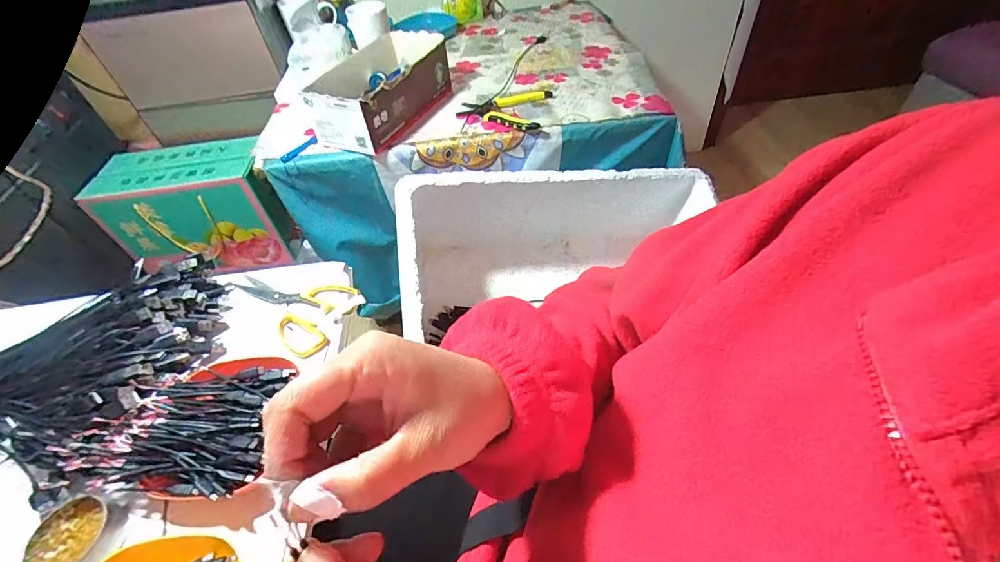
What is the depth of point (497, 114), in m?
0.779
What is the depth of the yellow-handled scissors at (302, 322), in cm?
54.8
